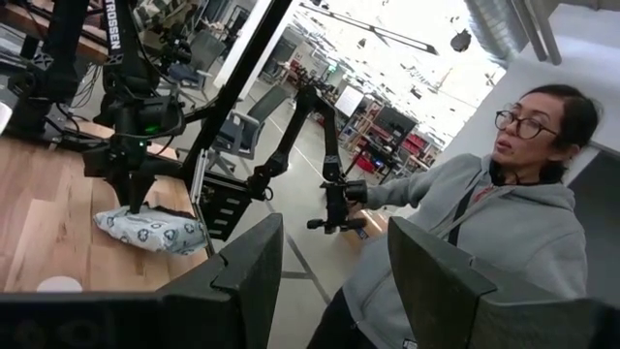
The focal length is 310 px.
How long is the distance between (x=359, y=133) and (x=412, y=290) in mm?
4573

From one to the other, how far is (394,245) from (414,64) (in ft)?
15.51

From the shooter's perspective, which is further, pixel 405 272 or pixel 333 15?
pixel 333 15

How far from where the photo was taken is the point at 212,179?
95.4cm

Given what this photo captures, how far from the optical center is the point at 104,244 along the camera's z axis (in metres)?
0.55

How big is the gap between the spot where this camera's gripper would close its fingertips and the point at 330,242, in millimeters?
3241

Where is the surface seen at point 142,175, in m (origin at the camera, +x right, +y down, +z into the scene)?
(-0.323, -0.003, 0.597)

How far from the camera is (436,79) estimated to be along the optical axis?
4.13 meters

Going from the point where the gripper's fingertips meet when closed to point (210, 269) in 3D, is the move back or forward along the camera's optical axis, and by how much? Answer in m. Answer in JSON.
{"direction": "back", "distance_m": 0.042}

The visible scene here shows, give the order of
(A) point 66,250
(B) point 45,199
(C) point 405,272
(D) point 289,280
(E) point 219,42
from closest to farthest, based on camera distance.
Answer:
(C) point 405,272 → (A) point 66,250 → (B) point 45,199 → (D) point 289,280 → (E) point 219,42

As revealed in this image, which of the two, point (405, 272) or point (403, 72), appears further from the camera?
point (403, 72)

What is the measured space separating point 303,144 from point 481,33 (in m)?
3.16

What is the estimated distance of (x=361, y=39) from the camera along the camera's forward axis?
4.75m

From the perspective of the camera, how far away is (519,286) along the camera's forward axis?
6.2 centimetres

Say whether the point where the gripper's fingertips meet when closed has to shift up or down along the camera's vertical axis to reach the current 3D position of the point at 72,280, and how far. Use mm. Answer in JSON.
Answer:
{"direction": "down", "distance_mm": 113}

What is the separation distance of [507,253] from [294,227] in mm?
2620

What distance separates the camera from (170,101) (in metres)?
0.58

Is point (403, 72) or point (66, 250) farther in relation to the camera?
point (403, 72)

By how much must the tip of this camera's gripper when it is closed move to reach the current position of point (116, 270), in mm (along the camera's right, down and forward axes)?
(-340, 139, 416)

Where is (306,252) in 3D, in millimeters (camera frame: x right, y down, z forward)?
(-48, 683, 2857)

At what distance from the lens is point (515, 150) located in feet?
2.20

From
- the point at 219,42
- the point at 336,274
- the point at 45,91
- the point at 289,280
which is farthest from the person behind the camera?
the point at 219,42

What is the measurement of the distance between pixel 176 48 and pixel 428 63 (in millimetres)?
3604

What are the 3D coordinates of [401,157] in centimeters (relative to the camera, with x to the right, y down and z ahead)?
(116.3, -25.6, 407.2)

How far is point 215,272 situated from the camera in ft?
0.22

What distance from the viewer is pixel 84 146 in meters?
0.73

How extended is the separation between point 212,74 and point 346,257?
2.91 m
